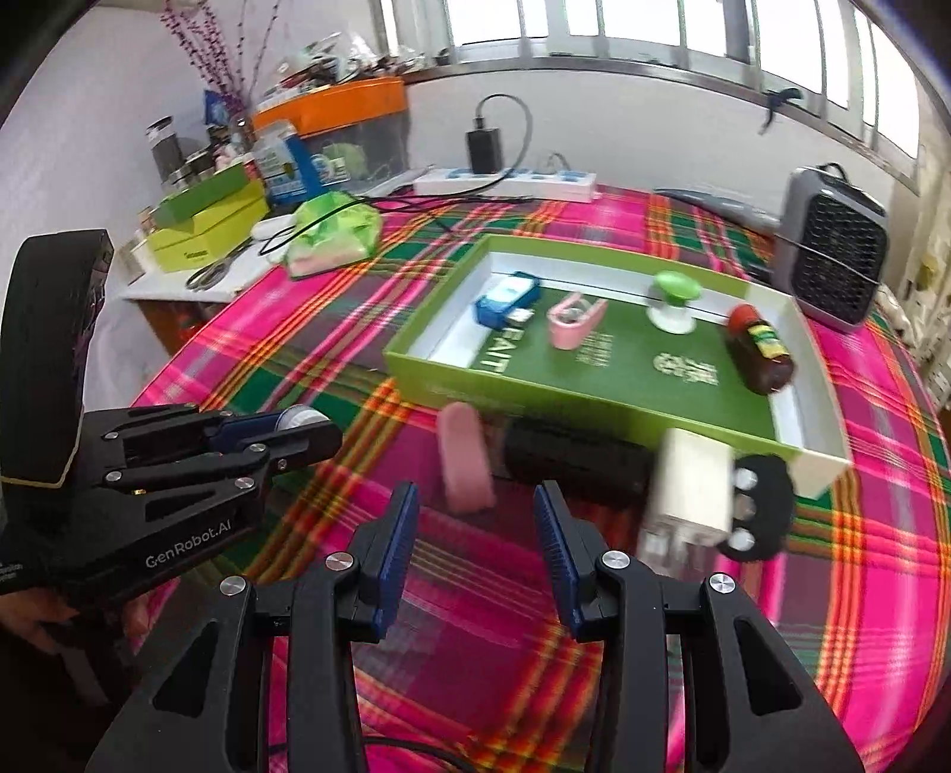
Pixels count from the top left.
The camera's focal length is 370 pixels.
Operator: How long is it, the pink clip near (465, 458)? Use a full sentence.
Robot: The length of the pink clip near (465, 458) is about 50 mm.
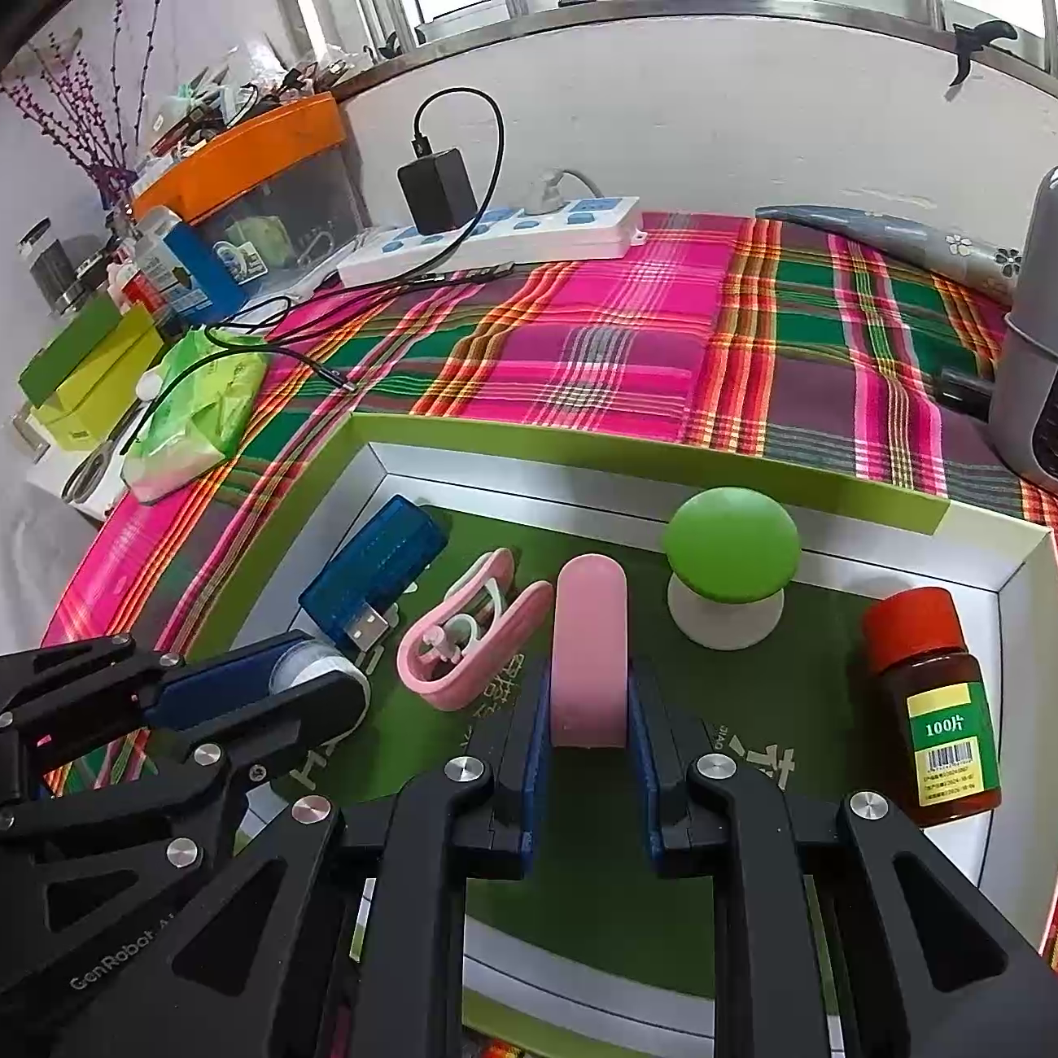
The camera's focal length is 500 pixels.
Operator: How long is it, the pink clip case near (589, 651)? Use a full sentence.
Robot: The length of the pink clip case near (589, 651) is about 48 mm.
